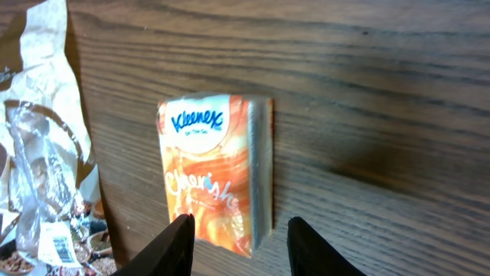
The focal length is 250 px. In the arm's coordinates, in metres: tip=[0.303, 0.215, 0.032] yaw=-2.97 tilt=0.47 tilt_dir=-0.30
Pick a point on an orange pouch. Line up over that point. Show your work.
Orange pouch: pixel (215, 126)
Where the gripper would land: (265, 200)
Gap right in the image: about -0.020 m
Gap up in the image: about 0.035 m
Image right, in the arm's axes = (cos(yaw), sin(yaw)) = (cos(-2.97), sin(-2.97)) = (-0.985, -0.171)
Image up, in the arm's axes = (-sin(yaw), cos(yaw)) = (0.171, -0.985)
Move = gap right * image right + gap up * image up = -0.020 * (-0.985, -0.171) + 0.035 * (0.171, -0.985) = (0.026, -0.031) m
New position = tip + move = (0.303, 0.215) + (0.026, -0.031) = (0.329, 0.184) m
Length of the move = sqrt(0.026^2 + (-0.031)^2) = 0.040 m
Lined up before moving (within 0.02 m)? 0.040 >= 0.02, so no
